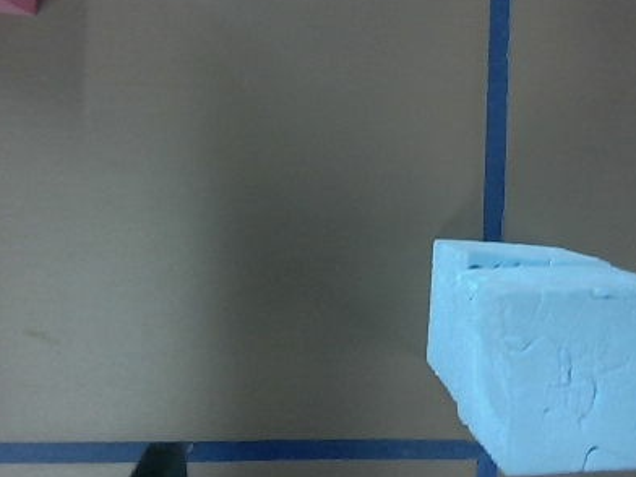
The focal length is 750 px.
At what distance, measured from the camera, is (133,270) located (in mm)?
352

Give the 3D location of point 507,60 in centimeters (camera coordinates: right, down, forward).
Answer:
(8.8, -8.3, 34.4)

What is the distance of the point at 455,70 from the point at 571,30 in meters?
0.059

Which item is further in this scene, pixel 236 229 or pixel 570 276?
pixel 236 229

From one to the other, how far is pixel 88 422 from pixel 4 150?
0.131 m

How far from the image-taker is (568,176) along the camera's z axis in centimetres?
35.0

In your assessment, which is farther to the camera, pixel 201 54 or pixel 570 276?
pixel 201 54

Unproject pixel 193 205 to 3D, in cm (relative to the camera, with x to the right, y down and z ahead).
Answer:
(-5.7, -1.5, 34.9)

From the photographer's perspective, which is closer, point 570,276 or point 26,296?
point 570,276

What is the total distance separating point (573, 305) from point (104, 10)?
0.786 ft

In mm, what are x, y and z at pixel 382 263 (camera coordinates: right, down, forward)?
(30, 12, 353)

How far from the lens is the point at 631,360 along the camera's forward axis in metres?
0.239

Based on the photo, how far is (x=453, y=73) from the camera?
0.344 m

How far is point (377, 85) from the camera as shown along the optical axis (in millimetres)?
344

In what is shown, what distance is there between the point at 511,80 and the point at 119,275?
0.667 ft

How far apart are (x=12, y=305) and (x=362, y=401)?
0.167 metres

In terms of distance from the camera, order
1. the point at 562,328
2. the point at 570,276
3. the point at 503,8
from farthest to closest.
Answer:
the point at 503,8 → the point at 570,276 → the point at 562,328

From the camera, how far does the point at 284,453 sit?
1.187 ft

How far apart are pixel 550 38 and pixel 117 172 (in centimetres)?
21.0

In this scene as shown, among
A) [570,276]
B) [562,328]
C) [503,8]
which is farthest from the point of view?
[503,8]

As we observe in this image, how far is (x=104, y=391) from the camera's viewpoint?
35.7cm

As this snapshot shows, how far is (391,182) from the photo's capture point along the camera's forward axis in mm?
349

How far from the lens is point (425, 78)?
345mm
